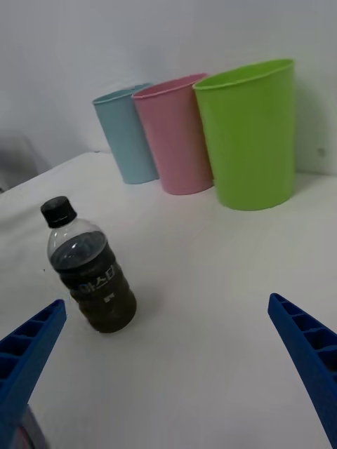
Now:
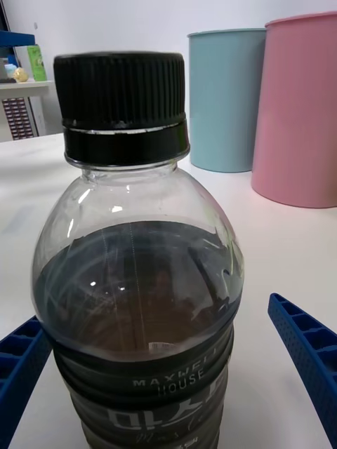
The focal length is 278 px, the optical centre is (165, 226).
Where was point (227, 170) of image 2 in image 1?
[148, 180]
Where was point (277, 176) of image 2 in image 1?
[171, 179]
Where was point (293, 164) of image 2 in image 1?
[176, 171]
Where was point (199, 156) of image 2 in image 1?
[127, 176]
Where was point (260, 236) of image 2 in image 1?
[164, 220]
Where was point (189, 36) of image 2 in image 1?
[93, 104]
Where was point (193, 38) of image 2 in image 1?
[96, 105]
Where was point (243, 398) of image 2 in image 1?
[148, 293]
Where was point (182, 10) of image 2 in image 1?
[87, 69]
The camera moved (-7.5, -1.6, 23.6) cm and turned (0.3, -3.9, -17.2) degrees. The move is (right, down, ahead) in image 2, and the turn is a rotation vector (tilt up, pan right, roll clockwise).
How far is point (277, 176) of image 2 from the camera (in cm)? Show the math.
Same point in image 1: (171, 179)
Lens distortion: small
Corrected for the turn = (171, 179) rotated by (-0.3, 3.9, 17.2) degrees = (203, 187)
Disparity in x = 203 - 277 = -74 px
Pixels from centre = 203 - 165 = 38 px
Depth = (focal length * move right - pixels from centre * move ahead) / disparity = (278 * (-7.5) - 38 * 23.6) / (-74) = (-2085 - 896.8) / (-74) = -2981.8 / (-74) = 40.3 cm
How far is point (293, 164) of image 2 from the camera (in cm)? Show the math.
Same point in image 1: (176, 171)
Lens distortion: small
Corrected for the turn = (176, 171) rotated by (-0.3, 3.9, 17.2) degrees = (210, 181)
Disparity in x = 210 - 293 = -83 px
Pixels from centre = 210 - 165 = 45 px
Depth = (focal length * move right - pixels from centre * move ahead) / disparity = (278 * (-7.5) - 45 * 23.6) / (-83) = (-2085 - 1062) / (-83) = -3147 / (-83) = 37.9 cm
